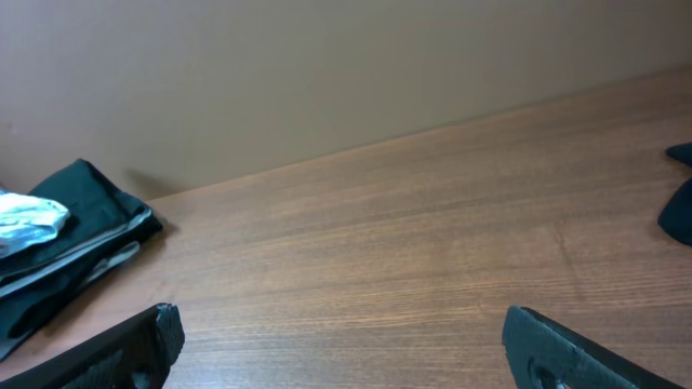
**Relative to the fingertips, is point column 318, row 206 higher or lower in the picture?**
Higher

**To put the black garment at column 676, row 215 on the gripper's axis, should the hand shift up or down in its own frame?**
Down

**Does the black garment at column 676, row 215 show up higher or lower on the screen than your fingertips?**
Higher

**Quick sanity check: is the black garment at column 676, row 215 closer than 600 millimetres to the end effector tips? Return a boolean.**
True

